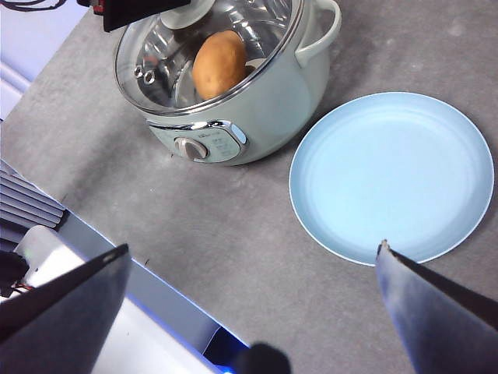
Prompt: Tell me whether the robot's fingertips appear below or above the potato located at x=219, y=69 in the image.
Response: In the image, the robot's fingertips are below the potato located at x=219, y=69.

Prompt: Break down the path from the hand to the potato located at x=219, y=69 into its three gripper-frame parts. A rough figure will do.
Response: 0.04 meters to the left, 0.05 meters up and 0.32 meters forward in the gripper frame.

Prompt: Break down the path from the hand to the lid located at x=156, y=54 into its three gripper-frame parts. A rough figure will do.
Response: 0.13 meters to the left, 0.07 meters up and 0.37 meters forward in the gripper frame.

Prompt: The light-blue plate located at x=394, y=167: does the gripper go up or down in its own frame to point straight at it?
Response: To aim directly at the light-blue plate located at x=394, y=167, the end effector must shift, in its own frame, down.

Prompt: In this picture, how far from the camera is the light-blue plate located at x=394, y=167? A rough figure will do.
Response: Close to 0.39 meters.

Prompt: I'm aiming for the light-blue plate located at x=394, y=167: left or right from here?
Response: I'd say right.

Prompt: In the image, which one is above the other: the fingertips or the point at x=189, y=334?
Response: In the image, the fingertips are above the point at x=189, y=334.

